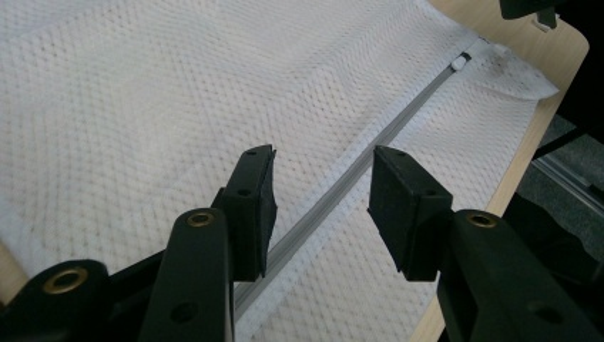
Depth estimate for pixel [247, 175], please. Answer: 8.8 centimetres
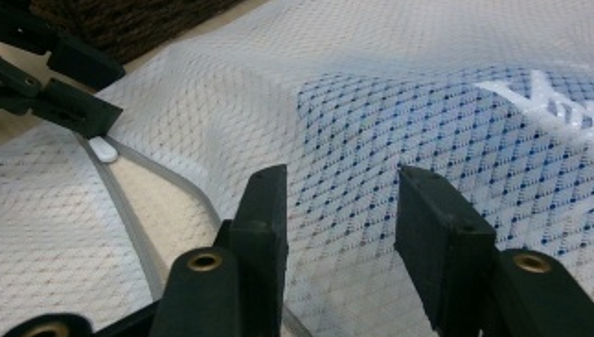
Depth estimate for pixel [558, 28], please. Answer: 29.2 centimetres
